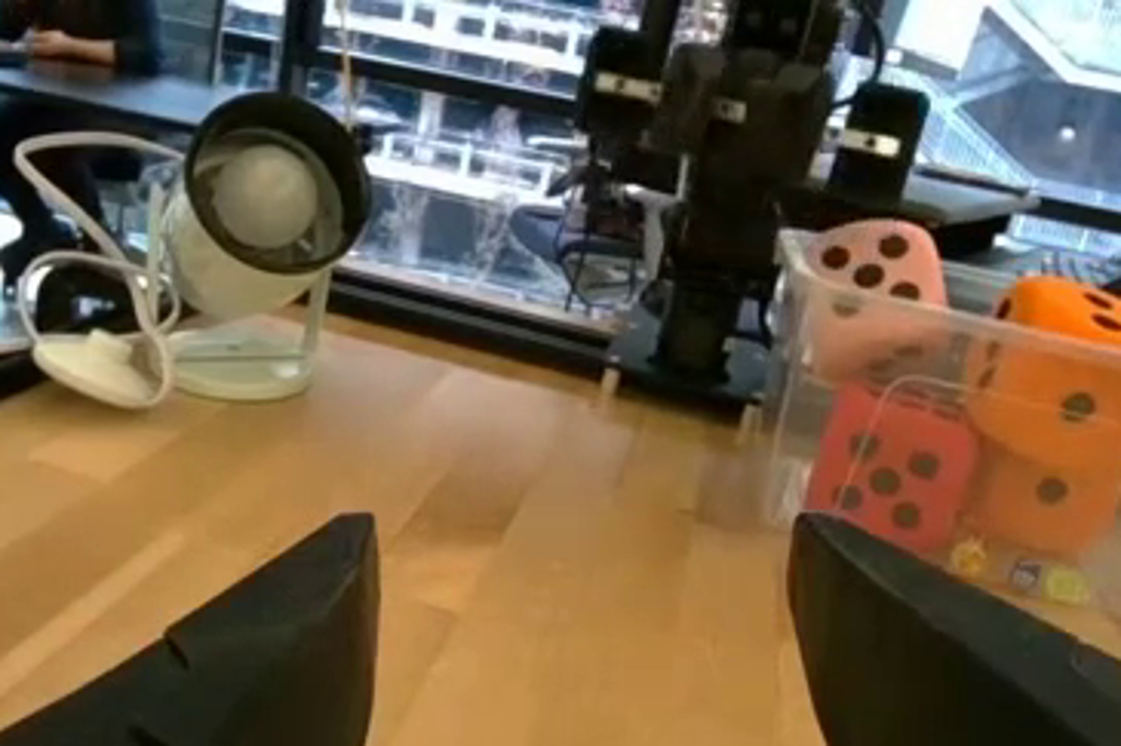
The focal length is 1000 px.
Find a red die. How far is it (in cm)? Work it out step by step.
Pixel: (901, 446)
Opposite edges: (823, 442), (968, 490)
Span in pixels = sqrt((968 - 823)^2 + (490 - 442)^2) = 153 px
True span: about 7.7 cm
Distance = focal length * true span / span in pixels = 1000 * 7.7 / 153 = 50.3 cm
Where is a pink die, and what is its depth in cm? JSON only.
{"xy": [876, 317], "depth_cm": 47.6}
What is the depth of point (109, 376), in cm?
54.5
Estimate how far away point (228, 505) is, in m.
0.44
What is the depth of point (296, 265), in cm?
58.7
